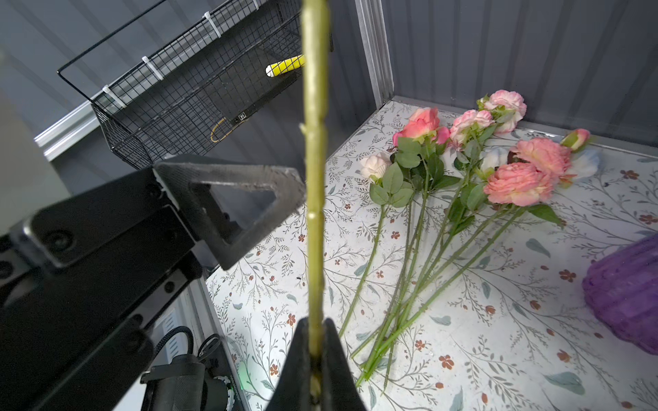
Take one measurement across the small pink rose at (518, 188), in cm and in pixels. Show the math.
True size ≈ 6.2 cm
Edge pixels: (518, 162), (518, 206)
Apparent size = 206 - 162 = 44 px
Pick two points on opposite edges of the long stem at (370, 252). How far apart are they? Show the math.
True size ≈ 24.1 cm
Edge pixels: (343, 333), (386, 207)
Apparent size = √((386 - 343)² + (333 - 207)²) = 133 px
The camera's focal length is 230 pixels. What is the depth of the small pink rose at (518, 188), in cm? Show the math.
Depth = focal length · true size / apparent size = 230 · 6.2 / 44 = 32.4 cm
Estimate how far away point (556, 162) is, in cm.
32.8
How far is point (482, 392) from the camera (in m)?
0.287
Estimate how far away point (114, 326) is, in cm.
9.2
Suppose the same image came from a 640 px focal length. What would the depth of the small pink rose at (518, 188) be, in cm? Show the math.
Depth = focal length · true size / apparent size = 640 · 6.2 / 44 = 90.2 cm
